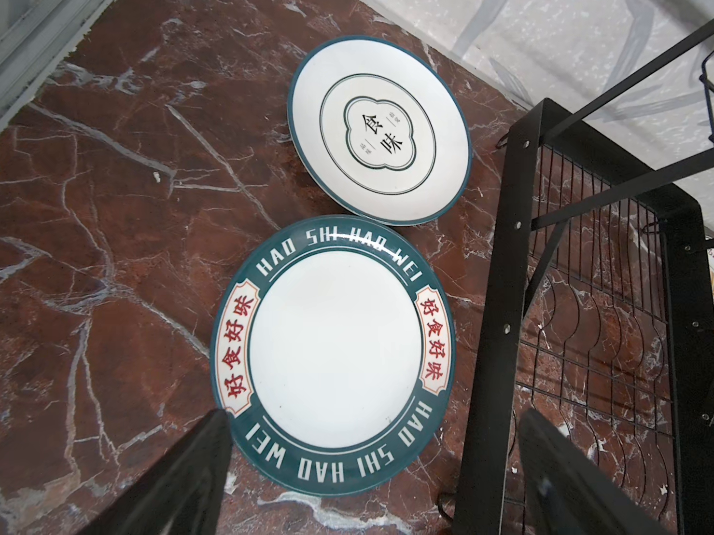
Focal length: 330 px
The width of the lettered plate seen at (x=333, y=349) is 19.7 centimetres.
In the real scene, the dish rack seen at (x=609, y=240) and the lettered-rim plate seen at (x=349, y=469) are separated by 43.2 centimetres, point to point.
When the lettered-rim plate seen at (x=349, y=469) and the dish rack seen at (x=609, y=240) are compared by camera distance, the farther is the dish rack.
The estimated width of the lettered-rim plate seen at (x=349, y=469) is 19.7 centimetres.
